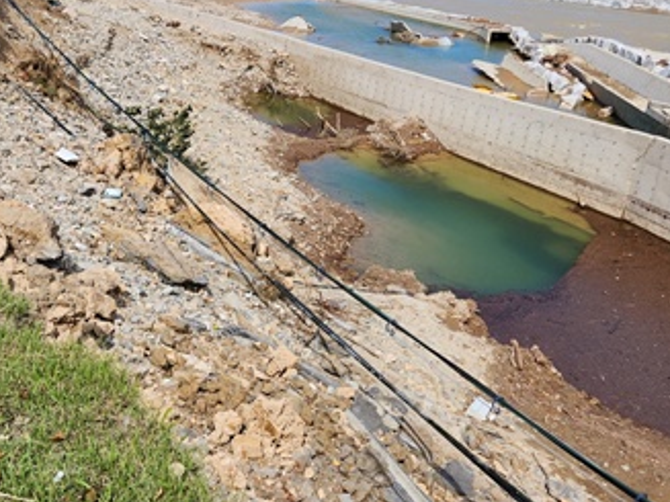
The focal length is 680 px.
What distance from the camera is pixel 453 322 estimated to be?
12.2 meters

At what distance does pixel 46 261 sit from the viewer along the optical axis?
7.20 metres

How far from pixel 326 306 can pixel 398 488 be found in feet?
17.2

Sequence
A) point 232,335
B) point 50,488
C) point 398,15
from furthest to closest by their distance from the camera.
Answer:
point 398,15, point 232,335, point 50,488

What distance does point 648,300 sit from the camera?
49.2 ft

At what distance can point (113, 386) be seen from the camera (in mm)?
4973

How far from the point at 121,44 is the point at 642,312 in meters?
18.2

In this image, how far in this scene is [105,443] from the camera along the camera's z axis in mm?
4358

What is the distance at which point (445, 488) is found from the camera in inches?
262

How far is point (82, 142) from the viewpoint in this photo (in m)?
12.7

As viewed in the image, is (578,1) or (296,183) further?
(578,1)

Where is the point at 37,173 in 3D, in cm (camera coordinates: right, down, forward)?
(-468, -123, 1026)

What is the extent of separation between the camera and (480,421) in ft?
29.9

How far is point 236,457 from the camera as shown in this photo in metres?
5.04

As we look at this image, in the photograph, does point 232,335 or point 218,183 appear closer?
point 232,335

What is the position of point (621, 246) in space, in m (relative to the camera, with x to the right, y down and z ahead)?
(6.77, -0.11, 17.30)

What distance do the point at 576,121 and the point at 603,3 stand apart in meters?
33.0

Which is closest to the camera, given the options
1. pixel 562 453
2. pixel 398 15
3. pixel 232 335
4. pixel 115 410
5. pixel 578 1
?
pixel 115 410

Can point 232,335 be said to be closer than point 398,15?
Yes

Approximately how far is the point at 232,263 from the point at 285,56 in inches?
731

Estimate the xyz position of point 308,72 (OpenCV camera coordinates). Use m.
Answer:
(-1.09, -6.97, 26.64)

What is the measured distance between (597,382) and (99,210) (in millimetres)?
8622

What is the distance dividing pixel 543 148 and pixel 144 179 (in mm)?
12286
